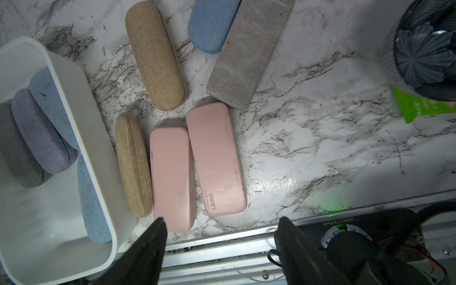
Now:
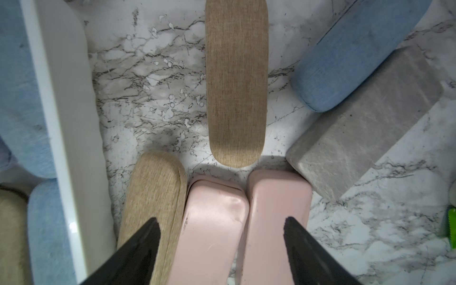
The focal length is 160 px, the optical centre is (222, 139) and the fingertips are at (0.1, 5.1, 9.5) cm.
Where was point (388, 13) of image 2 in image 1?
out of view
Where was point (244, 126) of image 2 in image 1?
[161, 79]
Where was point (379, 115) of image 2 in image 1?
[249, 32]
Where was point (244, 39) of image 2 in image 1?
[145, 30]
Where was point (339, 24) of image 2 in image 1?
out of view
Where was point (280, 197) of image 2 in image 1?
[203, 119]
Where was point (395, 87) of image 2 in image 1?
[252, 8]
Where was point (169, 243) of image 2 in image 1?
[139, 164]
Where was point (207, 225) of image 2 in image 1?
[164, 153]
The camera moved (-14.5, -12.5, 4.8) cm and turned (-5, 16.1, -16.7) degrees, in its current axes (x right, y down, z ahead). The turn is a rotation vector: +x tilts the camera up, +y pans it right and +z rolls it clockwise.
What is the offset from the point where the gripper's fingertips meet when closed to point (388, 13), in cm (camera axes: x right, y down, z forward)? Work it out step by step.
Match in image 1: out of view, so can't triangulate
Depth ≈ 14.9 cm
Right of the camera ≈ 15.5 cm
Down from the camera ≈ -10.9 cm
From the fingertips = (right, down, depth) − fingertips = (15.5, -10.9, 14.9) − (0.1, 5.1, 9.5) = (15.4, -16.0, 5.4) cm
Between the fingers? no
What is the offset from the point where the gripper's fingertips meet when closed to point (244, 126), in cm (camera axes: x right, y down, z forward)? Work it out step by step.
Match in image 1: (161, 79)
Lens distortion: small
Corrected for the turn = (161, 79) rotated by (5, -16.1, 16.7) degrees = (126, 26)
Shift in x = 126 − 244 = -118 px
Pixels from centre = 126 − 222 = -96 px
Depth = (focal length × move right − pixels from centre × move ahead) / shift = (160 × (-14.5) − (-96) × 4.8) / (-118) = (-2320 − (-460.8)) / (-118) = -1859.2 / (-118) = 15.8 cm
Right of the camera ≈ 2.1 cm
Down from the camera ≈ -1.1 cm
From the fingertips = (right, down, depth) − fingertips = (2.1, -1.1, 15.8) − (0.1, 5.1, 9.5) = (2.0, -6.2, 6.3) cm
Between the fingers? no
